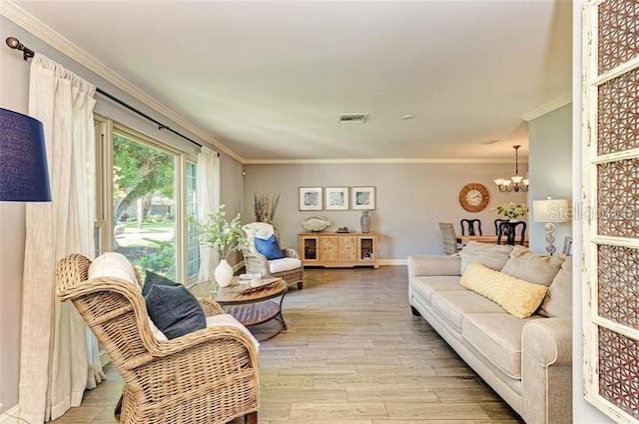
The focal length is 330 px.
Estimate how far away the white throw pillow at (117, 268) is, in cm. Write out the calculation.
Opposite edges: (88, 270), (141, 279)
True size ≈ 27.1 cm
Size in the image = sqrt((141 - 88)^2 + (279 - 270)^2) = 54 px
Depth = focal length * true size / size in the image = 330 * 27.1 / 54 = 165.6 cm
